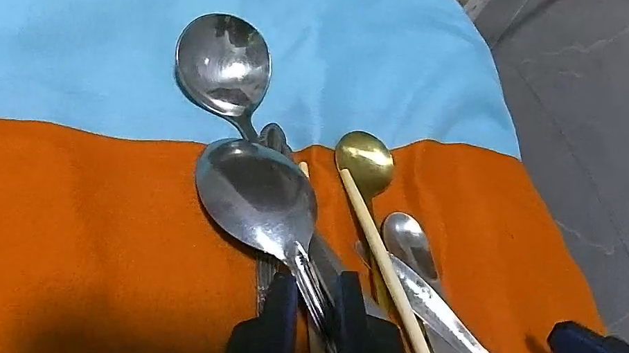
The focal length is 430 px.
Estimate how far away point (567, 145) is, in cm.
66.9
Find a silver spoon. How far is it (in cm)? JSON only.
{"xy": [222, 61], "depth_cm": 16.8}
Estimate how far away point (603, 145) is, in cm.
59.8
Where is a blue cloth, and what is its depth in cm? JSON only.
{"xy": [56, 18], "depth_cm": 15.0}
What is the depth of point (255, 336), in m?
0.093
